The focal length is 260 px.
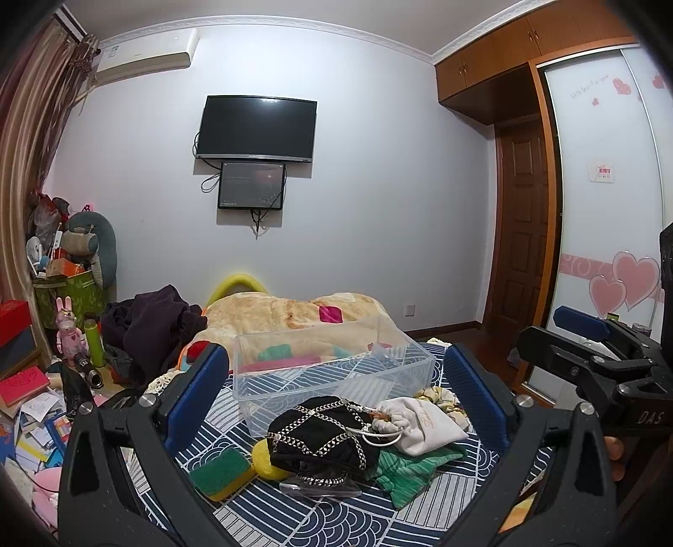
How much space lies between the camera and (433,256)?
2017mm

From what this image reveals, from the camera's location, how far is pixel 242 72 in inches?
51.05

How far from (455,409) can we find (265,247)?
1488 millimetres

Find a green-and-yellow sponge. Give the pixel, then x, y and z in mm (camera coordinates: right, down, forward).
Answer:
(220,469), at (-110, 186, 172)

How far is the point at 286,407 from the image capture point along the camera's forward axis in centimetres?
26.0

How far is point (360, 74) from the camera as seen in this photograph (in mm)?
1556

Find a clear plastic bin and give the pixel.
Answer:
[336,370]

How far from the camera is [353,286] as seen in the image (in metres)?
1.840

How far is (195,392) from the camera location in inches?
3.07

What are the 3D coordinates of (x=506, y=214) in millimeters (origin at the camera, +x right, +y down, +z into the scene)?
(1561, -535, 1974)

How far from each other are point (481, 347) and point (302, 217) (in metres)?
1.800

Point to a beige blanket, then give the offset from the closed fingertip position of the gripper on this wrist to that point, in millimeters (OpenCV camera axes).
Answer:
(294, 315), offset (-146, 112, 727)

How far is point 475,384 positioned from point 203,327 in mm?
809

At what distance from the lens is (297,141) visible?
1.460 meters

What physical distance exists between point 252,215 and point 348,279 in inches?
30.90

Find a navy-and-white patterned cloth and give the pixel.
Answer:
(320, 517)

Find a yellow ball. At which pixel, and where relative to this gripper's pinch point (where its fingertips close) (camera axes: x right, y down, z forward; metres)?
[265, 458], offset (-0.073, 0.155, 0.075)

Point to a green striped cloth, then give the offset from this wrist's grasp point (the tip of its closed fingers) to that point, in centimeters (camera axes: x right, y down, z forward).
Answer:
[410,469], offset (7.1, 15.8, 6.0)

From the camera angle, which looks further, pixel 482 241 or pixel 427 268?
pixel 482 241

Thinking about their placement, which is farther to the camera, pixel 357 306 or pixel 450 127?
pixel 450 127

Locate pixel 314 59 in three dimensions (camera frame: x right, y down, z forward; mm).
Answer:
(-167, -1578, 1427)

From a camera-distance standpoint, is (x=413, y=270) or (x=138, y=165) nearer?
(x=138, y=165)

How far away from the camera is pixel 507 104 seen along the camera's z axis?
1461 mm
